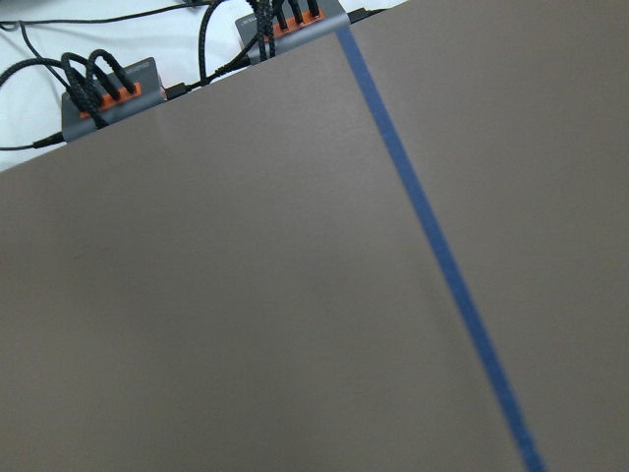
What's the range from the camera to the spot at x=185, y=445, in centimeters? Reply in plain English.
In camera coordinates, the spot at x=185, y=445 has a depth of 26.3 cm.
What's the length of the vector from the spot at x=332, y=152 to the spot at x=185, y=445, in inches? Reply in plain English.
Measured point to point, the spot at x=332, y=152 and the spot at x=185, y=445 are 7.8 in apart.
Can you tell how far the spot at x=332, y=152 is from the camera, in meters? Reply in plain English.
In this image, the depth of the spot at x=332, y=152 is roughly 0.295 m.
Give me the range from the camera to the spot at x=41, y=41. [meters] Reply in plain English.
In camera coordinates, the spot at x=41, y=41 has a depth of 0.458 m.
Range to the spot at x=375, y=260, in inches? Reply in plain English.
The distance from the camera to the spot at x=375, y=260 is 10.9 in.
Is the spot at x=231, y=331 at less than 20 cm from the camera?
no
